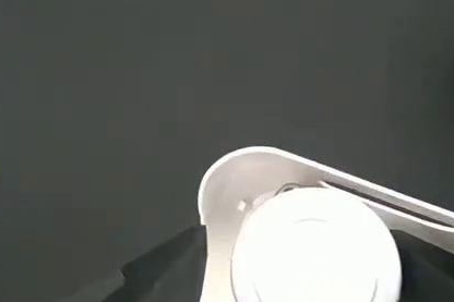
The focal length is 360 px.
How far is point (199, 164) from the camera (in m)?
0.218
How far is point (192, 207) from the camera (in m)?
0.216
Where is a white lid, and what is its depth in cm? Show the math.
Location: (315, 262)
Opposite edges: (230, 265), (399, 265)
Apparent size = 399 - 230 = 169 px
Actual size ≈ 4.2 cm
Distance from the camera = focal length · actual size / apparent size = 360 · 4.2 / 169 = 8.9 cm
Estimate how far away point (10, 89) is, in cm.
23.5
